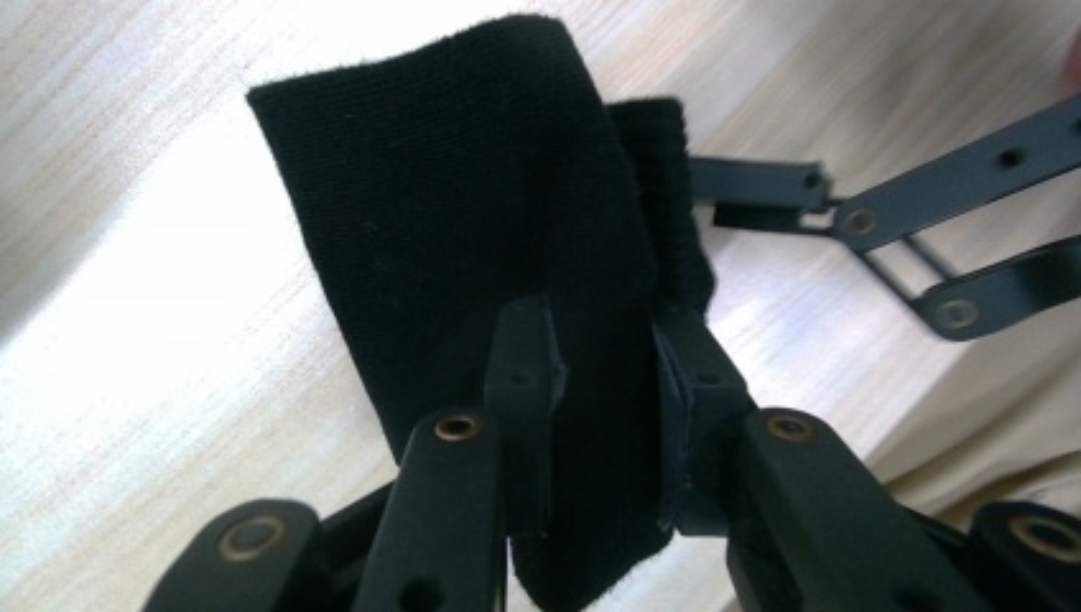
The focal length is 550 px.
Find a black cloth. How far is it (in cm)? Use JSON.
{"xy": [460, 169], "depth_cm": 8.5}
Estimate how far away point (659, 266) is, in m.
0.094
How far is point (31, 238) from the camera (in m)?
0.113
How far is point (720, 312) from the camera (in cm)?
15.1
